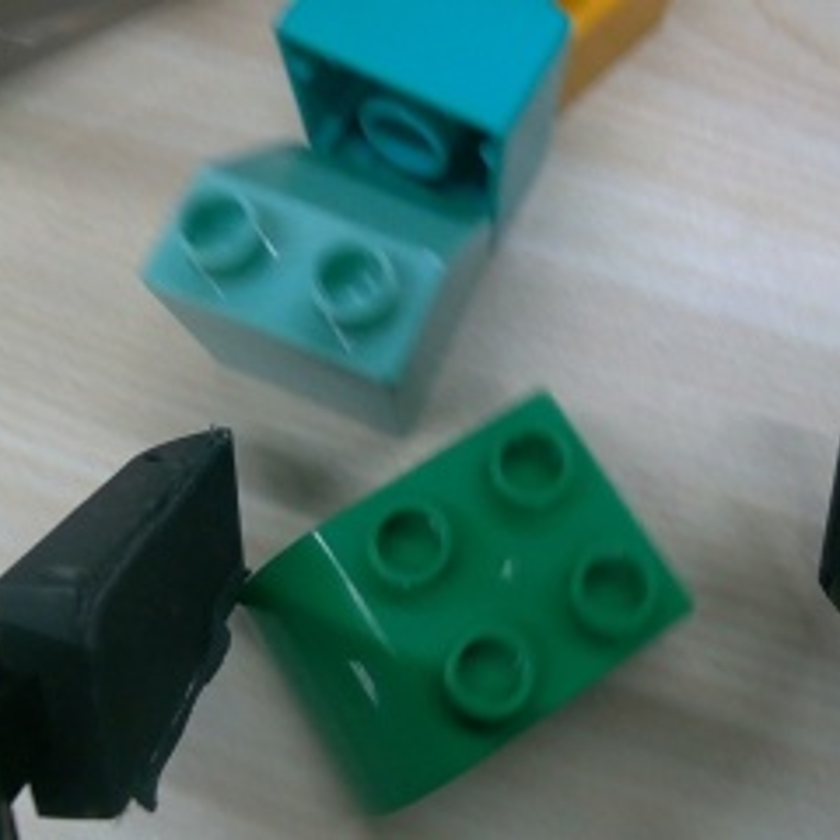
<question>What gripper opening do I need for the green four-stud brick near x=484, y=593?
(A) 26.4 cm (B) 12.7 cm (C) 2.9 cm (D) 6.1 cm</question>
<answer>C</answer>
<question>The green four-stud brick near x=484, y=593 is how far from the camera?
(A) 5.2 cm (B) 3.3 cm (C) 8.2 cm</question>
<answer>C</answer>
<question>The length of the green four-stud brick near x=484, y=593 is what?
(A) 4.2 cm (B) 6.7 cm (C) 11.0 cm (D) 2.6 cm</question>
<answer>A</answer>
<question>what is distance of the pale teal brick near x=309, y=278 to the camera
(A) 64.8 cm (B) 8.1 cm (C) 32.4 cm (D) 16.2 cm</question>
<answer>B</answer>
